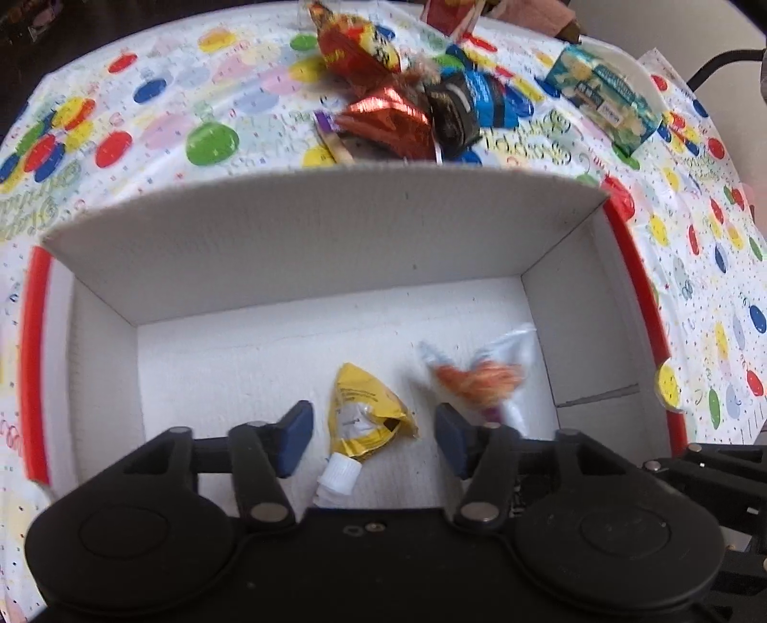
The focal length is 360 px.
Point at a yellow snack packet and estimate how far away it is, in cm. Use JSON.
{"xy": [366, 414], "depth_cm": 16.8}
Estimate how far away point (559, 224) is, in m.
0.18
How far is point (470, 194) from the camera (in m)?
0.15
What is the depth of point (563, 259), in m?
0.20
